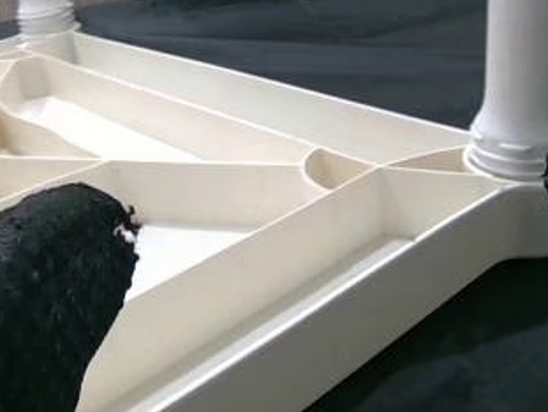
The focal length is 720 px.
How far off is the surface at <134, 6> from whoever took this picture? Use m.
0.782 metres
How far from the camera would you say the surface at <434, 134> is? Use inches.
11.9 inches
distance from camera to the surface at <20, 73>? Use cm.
53.0 centimetres
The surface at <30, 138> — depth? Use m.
0.415 metres
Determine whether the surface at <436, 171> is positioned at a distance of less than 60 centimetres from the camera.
yes
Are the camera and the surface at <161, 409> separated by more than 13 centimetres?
yes
